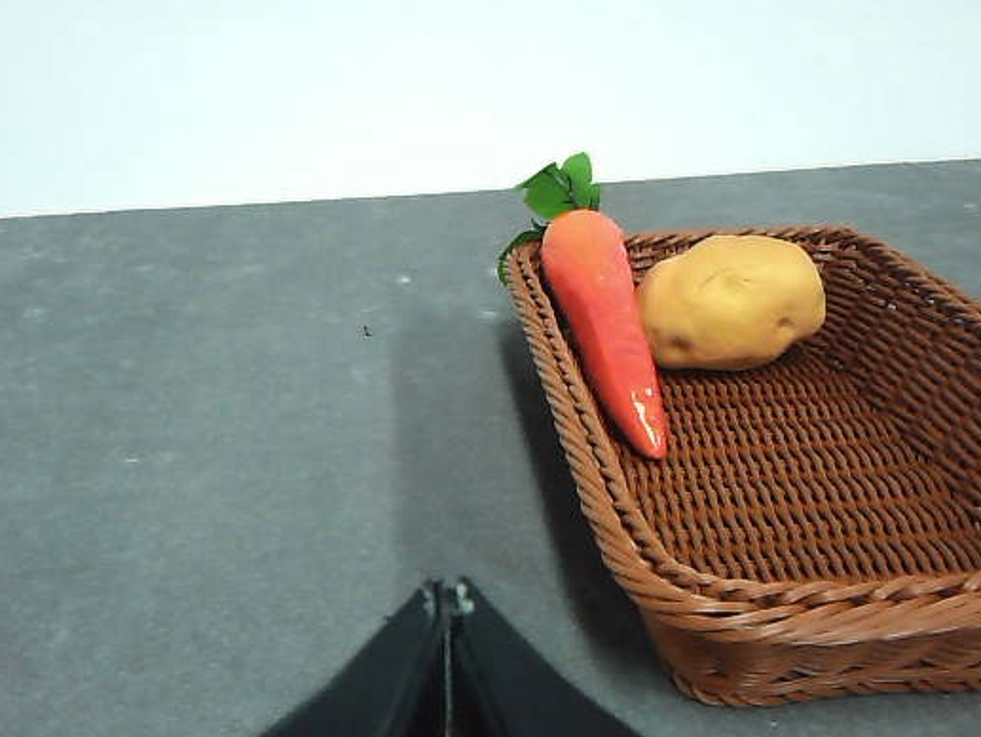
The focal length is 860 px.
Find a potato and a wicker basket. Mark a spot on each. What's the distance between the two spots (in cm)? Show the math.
Potato: at (725, 306), depth ~ 39.6 cm
Wicker basket: at (832, 536), depth ~ 32.2 cm
Gap in the image plane ~ 9.8 cm
Depth gap = 39.6 - 32.2 = 7.4 cm
Distance = sqrt(gap in the image plane**2 + depth gap**2) = sqrt(9.8**2 + 7.4**2) = 12.3 cm
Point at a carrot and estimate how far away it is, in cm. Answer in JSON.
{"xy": [587, 268], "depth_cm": 40.3}
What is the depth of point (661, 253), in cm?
44.6
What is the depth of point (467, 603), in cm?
11.9
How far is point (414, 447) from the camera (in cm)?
39.9
